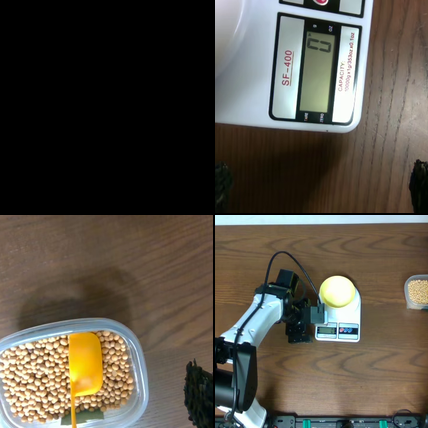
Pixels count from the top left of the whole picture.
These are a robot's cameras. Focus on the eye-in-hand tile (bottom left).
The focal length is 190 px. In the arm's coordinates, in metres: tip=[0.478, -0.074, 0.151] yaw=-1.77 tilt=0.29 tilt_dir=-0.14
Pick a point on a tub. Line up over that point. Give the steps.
Tub: pixel (137, 362)
Going straight down, the gripper lands at: (84, 342)
Error right in the picture ~ 0.053 m
Error up in the picture ~ -0.019 m
Picture right, in the arm's axes = (cos(yaw), sin(yaw)) = (cos(-1.77), sin(-1.77)) = (-0.198, -0.980)
Picture up, in the arm's axes = (-sin(yaw), cos(yaw)) = (0.980, -0.198)
Move = error right * picture right + error up * picture up = 0.053 * (-0.198, -0.980) + (-0.019) * (0.980, -0.198) = (-0.029, -0.048) m
New position = tip + move = (0.478, -0.074) + (-0.029, -0.048) = (0.449, -0.122) m
Length of the move = sqrt((-0.029)**2 + (-0.048)**2) = 0.056 m
Lined up before the move (within 0.02 m)? 0.056 >= 0.02, so no
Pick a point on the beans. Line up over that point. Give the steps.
Beans: pixel (37, 380)
Going straight down, the gripper lands at: (84, 342)
Error right in the picture ~ -0.050 m
Error up in the picture ~ -0.045 m
Picture right, in the arm's axes = (cos(yaw), sin(yaw)) = (cos(-1.77), sin(-1.77)) = (-0.198, -0.980)
Picture up, in the arm's axes = (-sin(yaw), cos(yaw)) = (0.980, -0.198)
Move = error right * picture right + error up * picture up = -0.050 * (-0.198, -0.980) + (-0.045) * (0.980, -0.198) = (-0.034, 0.058) m
New position = tip + move = (0.478, -0.074) + (-0.034, 0.058) = (0.444, -0.016) m
Length of the move = sqrt((-0.034)**2 + 0.058**2) = 0.067 m
Lined up before the move (within 0.02 m)? 0.067 >= 0.02, so no
